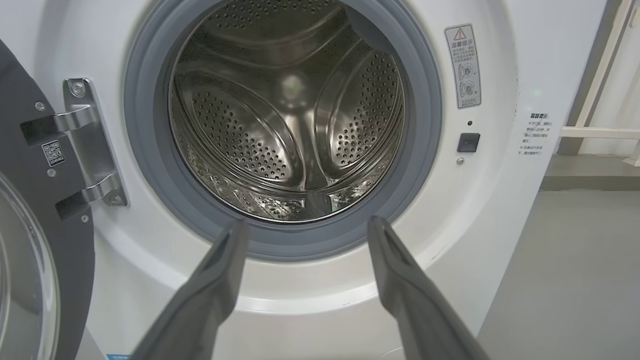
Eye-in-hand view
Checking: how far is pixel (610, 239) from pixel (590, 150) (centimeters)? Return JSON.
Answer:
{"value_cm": 45}
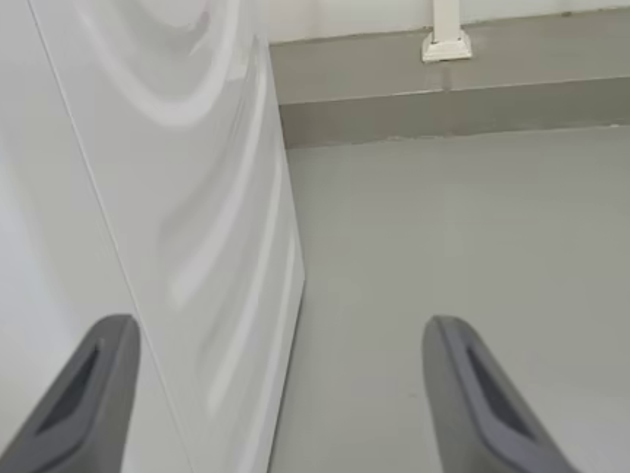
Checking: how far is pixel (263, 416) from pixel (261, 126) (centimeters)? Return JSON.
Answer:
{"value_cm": 26}
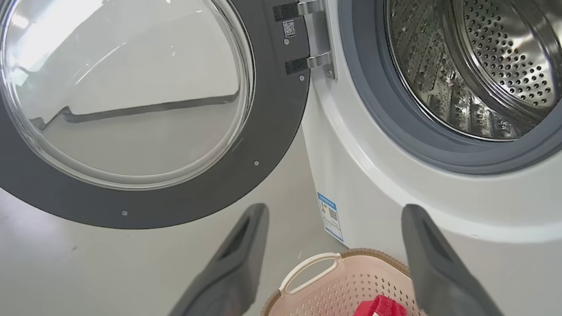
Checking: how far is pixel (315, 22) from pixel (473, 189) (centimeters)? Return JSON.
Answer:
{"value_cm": 32}
